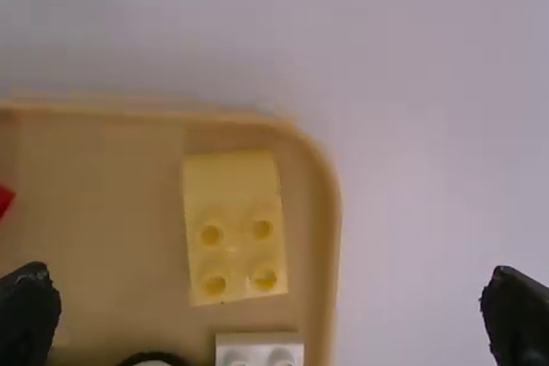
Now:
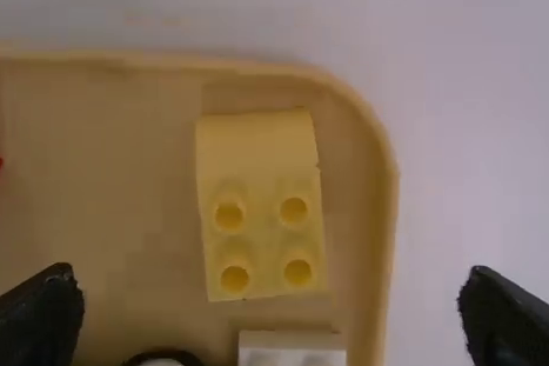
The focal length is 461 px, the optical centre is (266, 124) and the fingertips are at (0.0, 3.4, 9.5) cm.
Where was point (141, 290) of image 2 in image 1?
[133, 302]
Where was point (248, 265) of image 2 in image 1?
[226, 274]
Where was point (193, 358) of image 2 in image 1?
[178, 359]
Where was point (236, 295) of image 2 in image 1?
[216, 299]
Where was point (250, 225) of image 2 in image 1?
[228, 242]
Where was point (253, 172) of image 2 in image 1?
[229, 200]
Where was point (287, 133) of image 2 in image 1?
[255, 169]
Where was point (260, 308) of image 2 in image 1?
[233, 315]
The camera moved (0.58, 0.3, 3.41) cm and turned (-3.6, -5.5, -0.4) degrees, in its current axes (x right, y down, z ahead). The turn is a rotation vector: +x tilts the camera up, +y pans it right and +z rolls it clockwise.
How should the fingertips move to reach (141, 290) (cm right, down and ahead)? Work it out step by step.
Same point in image 1: (133, 302)
Lens distortion: small
Without the rotation = (133, 302) rotated by (3.6, 5.5, 0.4) degrees = (181, 265)
Parallax in x = 181 - 141 = 40 px
Pixels from centre = 181 - 266 = -85 px
Depth = (focal length * move right - pixels from centre * move ahead) / parallax = (461 * 0.58 - (-85) * 3.41) / 40 = (267.38 - (-289.85)) / 40 = 557.23 / 40 = 13.9 cm
Right of the camera = (x - centre x) * depth / focal length = (141 - 266) * 13.9 / 461 = -3.8 cm
Down from the camera = (y - centre y) * depth / focal length = (290 - 124) * 13.9 / 461 = 5.0 cm
From the fingertips = (right, down, depth) - fingertips = (-3.8, 5.0, 13.9) - (0.0, 3.4, 9.5) = (-3.8, 1.6, 4.4) cm
Would the fingertips close on that exact spot? no
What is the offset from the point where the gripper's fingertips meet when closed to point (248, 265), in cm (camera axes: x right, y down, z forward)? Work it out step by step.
Same point in image 1: (226, 274)
Lens distortion: small
Without the rotation = (226, 274) rotated by (3.6, 5.5, 0.4) degrees = (270, 242)
Parallax in y = 242 - 265 = -23 px
Pixels from centre = 242 - 124 = 118 px
Depth = (focal length * move down - pixels from centre * move ahead) / parallax = (461 * 0.3 - 118 * 3.41) / (-23) = (138.3 - 402.38) / (-23) = -264.08 / (-23) = 11.5 cm
Right of the camera = (x - centre x) * depth / focal length = (248 - 266) * 11.5 / 461 = -0.4 cm
Down from the camera = (y - centre y) * depth / focal length = (265 - 124) * 11.5 / 461 = 3.5 cm
From the fingertips = (right, down, depth) - fingertips = (-0.4, 3.5, 11.5) - (0.0, 3.4, 9.5) = (-0.4, 0.1, 2.0) cm
Would the fingertips close on that exact spot? no
